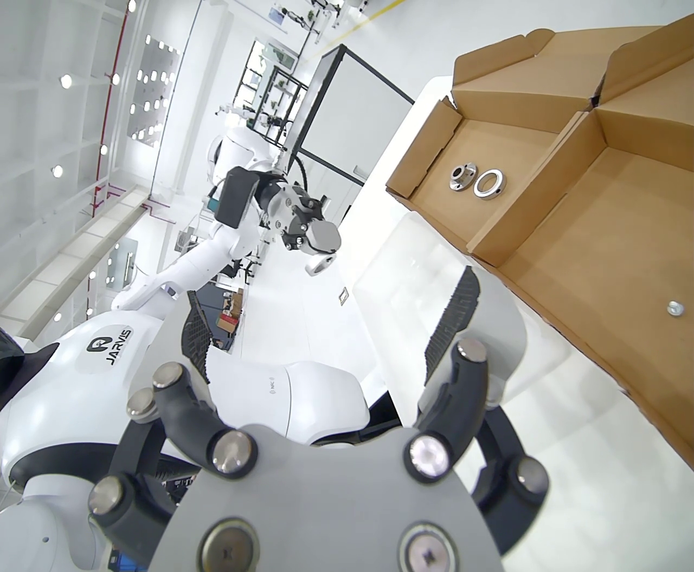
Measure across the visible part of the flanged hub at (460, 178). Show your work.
Actual size ~ 5.8 cm
Endpoints: (453, 189), (471, 163)
Apparent size = sqrt((471 - 453)**2 + (189 - 163)**2) = 32 px
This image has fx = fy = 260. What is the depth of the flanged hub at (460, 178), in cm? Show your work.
Distance = focal length * actual size / apparent size = 260 * 5.8 / 32 = 47.1 cm
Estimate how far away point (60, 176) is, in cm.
417.1
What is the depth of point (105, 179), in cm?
522.3
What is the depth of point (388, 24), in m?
3.161
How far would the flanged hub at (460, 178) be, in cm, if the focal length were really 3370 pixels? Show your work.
Distance = focal length * actual size / apparent size = 3370 * 5.8 / 32 = 610.8 cm
